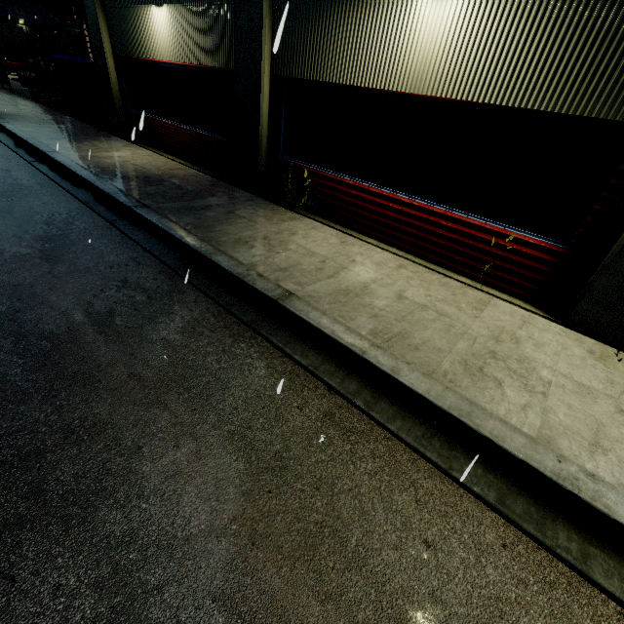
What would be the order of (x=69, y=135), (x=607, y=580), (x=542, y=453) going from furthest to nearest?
1. (x=69, y=135)
2. (x=542, y=453)
3. (x=607, y=580)

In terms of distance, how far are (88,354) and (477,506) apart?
3923 mm

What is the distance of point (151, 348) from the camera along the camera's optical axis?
3.46 meters

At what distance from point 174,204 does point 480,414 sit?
6573 millimetres

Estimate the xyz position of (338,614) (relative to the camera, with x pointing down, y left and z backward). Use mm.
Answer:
(1827, -162, -1883)

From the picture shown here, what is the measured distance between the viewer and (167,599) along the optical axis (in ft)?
6.04

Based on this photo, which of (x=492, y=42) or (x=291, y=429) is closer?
(x=291, y=429)

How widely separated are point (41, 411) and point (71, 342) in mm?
912

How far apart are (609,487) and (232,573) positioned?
9.61 ft

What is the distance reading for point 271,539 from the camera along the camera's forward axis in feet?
7.05

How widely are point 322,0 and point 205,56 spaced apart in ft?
12.7

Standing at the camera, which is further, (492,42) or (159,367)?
(492,42)

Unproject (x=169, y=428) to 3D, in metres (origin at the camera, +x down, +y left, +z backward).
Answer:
(1.01, 1.24, -2.72)

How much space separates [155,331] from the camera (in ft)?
12.1

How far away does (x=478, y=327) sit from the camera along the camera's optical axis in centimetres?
420

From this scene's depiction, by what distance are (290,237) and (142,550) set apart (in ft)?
16.1

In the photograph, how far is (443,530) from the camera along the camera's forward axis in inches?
92.0

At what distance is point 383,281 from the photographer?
492 centimetres

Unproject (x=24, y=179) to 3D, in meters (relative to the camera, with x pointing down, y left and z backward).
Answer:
(-3.10, 6.73, -7.32)

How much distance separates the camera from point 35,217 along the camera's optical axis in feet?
18.9

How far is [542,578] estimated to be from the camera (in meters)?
2.17

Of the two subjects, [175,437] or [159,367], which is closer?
[175,437]

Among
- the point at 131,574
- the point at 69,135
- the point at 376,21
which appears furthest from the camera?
the point at 69,135
